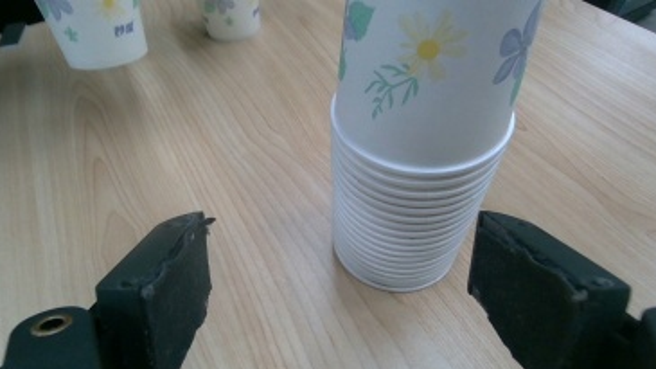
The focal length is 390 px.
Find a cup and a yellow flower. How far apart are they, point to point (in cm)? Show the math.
Cup: pixel (96, 27), depth ≈ 24.0 cm
Yellow flower: pixel (428, 45), depth ≈ 10.8 cm
Difference across the image ≈ 17.9 cm
Depth difference = 24.0 - 10.8 = 13.2 cm
Distance = √(difference across the image² + depth difference²) = √(17.9² + 13.2²) = 22.2 cm
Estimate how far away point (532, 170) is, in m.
0.258
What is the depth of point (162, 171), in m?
0.279
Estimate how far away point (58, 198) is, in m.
0.271
